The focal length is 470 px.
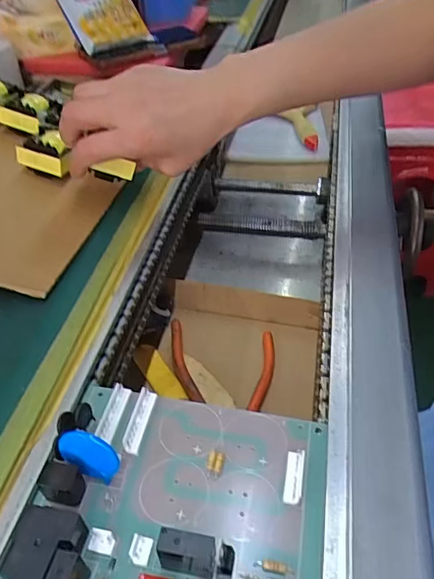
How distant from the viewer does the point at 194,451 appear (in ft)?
0.835

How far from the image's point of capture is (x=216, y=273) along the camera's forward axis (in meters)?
0.532

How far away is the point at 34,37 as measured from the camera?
66.1 cm

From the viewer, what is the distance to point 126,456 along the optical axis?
0.251 meters

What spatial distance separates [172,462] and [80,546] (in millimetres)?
60

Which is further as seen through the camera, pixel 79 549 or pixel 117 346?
pixel 117 346

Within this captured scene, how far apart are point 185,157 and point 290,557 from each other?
11.56 inches

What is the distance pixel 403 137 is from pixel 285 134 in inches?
24.27

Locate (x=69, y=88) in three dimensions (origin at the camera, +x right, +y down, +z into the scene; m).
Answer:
(-0.184, -0.249, 0.608)

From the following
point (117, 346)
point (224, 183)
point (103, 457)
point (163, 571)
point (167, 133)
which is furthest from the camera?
point (224, 183)

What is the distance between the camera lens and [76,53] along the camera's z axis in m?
0.665

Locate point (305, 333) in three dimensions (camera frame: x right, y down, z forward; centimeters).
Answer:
(8.5, 4.2, 45.5)

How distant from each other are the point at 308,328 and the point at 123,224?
19.7cm

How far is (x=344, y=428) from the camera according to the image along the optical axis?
256mm

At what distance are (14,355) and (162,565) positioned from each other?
158 mm

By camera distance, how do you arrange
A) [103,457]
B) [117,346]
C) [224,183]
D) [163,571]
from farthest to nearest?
[224,183], [117,346], [103,457], [163,571]

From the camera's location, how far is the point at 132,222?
403mm

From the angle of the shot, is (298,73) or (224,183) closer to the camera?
(298,73)

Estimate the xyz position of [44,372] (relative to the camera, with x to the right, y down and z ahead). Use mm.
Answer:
(-104, 50, 282)

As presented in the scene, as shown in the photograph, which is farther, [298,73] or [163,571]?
[298,73]

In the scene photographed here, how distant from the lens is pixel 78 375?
0.291 metres

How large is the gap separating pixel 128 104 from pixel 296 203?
322 millimetres

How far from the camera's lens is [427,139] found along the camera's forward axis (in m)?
1.215
